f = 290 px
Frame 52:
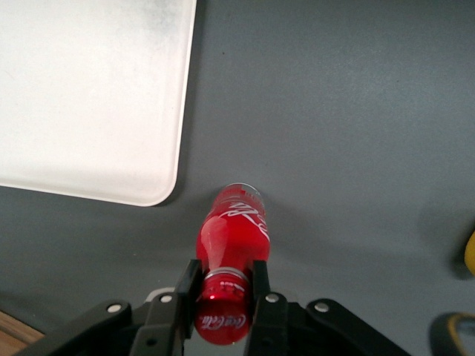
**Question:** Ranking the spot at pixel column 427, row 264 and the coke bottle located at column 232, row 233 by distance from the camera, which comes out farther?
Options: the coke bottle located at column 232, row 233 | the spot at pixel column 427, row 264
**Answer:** the spot at pixel column 427, row 264

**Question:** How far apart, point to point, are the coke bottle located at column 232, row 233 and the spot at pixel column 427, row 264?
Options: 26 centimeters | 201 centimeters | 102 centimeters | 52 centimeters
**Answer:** 26 centimeters

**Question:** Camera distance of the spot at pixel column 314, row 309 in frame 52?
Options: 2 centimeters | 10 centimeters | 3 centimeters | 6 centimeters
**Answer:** 10 centimeters

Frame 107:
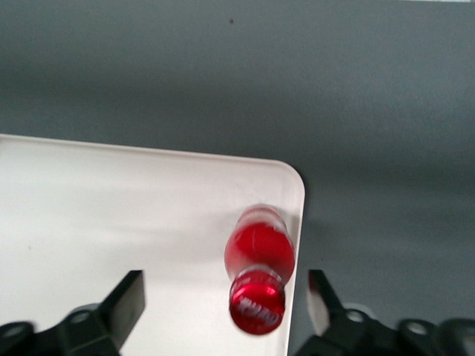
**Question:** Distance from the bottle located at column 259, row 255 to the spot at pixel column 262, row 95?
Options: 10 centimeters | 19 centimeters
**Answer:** 19 centimeters

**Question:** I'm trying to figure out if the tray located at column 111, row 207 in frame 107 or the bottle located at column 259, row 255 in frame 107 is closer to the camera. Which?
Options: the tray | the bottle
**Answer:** the bottle

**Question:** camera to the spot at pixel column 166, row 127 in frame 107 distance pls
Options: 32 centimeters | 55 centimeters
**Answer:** 32 centimeters

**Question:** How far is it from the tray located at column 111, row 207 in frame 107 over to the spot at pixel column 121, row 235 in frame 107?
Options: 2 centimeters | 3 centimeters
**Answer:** 3 centimeters

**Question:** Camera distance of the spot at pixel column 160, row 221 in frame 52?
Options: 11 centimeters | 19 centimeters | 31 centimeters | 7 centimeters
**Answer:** 31 centimeters

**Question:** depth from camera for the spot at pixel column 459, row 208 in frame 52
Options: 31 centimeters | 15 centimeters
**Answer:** 31 centimeters

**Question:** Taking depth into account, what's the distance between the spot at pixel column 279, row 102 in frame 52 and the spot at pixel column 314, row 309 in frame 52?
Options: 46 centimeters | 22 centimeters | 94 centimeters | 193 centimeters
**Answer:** 22 centimeters

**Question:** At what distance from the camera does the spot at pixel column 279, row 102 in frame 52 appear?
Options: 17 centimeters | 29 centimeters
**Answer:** 29 centimeters

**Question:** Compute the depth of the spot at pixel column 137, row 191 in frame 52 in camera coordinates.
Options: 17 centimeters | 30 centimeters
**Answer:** 30 centimeters

